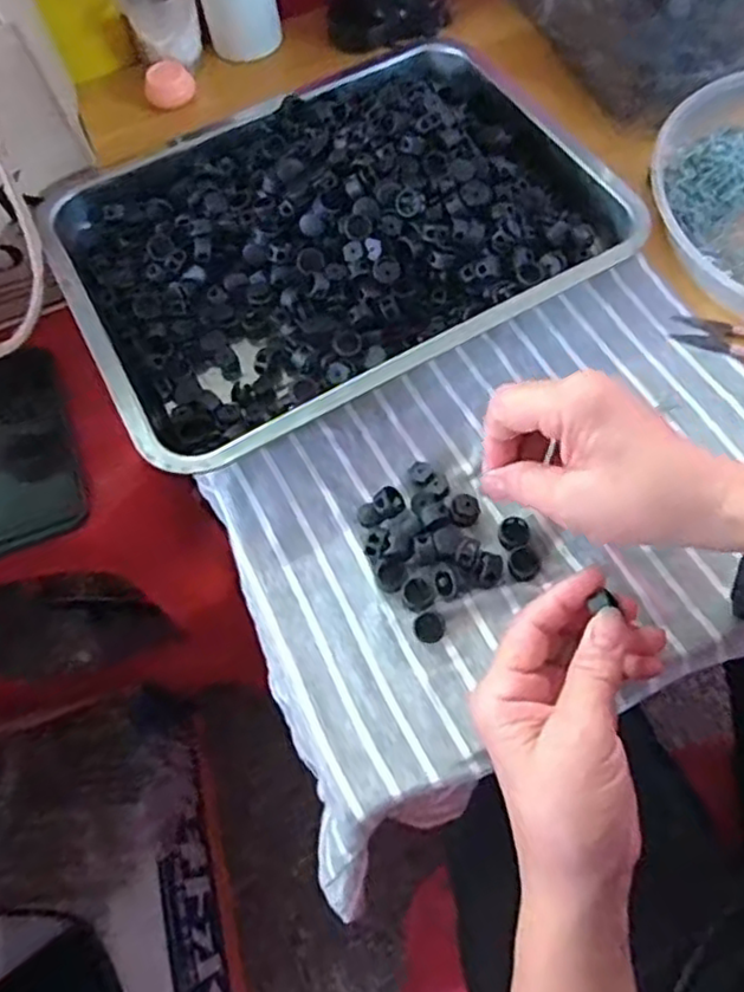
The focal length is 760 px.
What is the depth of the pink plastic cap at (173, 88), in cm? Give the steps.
Edge pixels: (144, 85), (196, 85)
True size ≈ 4.2 cm
Apparent size = 196 - 144 = 52 px
Distance from the camera = focal length · true size / apparent size = 760 · 4.2 / 52 = 61.4 cm
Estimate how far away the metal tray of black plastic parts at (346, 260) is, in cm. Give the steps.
Edge pixels: (114, 407), (602, 163)
True size ≈ 36.2 cm
Apparent size = √((602 - 114)² + (407 - 163)²) = 546 px
Distance from the camera = focal length · true size / apparent size = 760 · 36.2 / 546 = 50.4 cm
